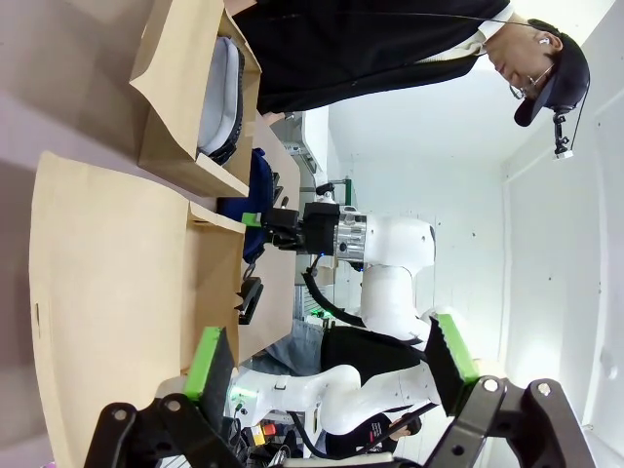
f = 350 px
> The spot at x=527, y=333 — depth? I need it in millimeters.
Depth: 2704 millimeters.
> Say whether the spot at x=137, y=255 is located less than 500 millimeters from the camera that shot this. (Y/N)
Y
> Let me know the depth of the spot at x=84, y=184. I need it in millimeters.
237 millimeters.
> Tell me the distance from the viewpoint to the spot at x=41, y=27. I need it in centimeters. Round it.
Its depth is about 22 centimeters.
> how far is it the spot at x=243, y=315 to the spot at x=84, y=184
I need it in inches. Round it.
It comes to 21 inches.
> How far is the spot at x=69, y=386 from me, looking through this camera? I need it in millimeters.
The spot at x=69, y=386 sits about 204 millimeters away.
